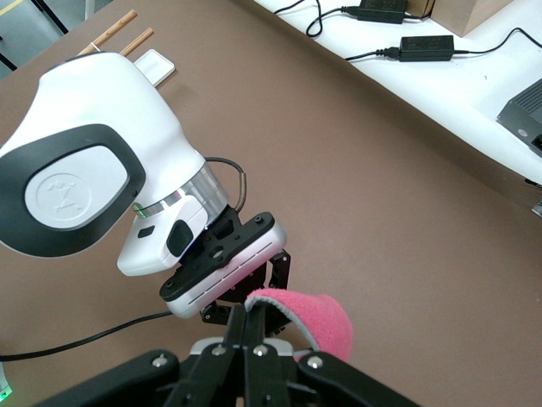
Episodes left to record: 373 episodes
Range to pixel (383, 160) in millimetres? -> 656 mm
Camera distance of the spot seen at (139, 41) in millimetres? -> 815 mm
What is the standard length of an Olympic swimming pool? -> An Olympic swimming pool is 50 metres long.
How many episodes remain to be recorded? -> 373 episodes
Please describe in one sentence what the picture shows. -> A robot arm with a gripper extends over a brown surface near a soft fabric item, while part of another gripper appears in the foreground and electrical adapters with cables lie in the background.
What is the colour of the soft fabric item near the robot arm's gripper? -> Pink
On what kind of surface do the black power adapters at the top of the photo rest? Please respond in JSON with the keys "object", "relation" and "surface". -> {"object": "black power adapters", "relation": "on", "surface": "white tabletop"}
